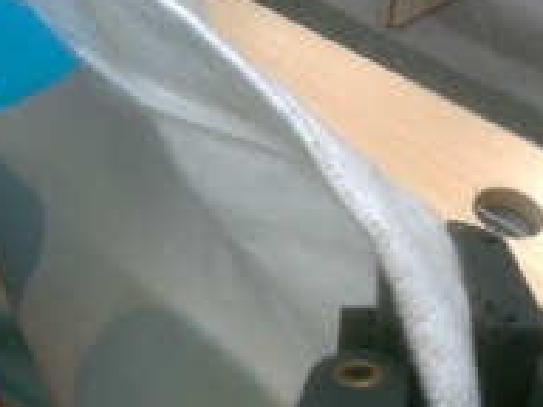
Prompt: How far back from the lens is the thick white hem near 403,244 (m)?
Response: That's 0.080 m.

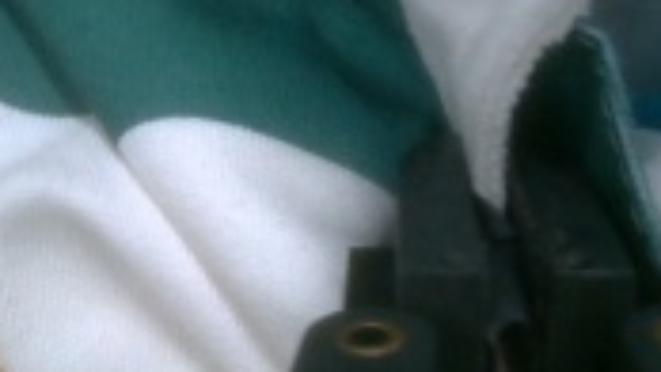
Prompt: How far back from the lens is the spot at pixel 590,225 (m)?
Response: That's 0.079 m.

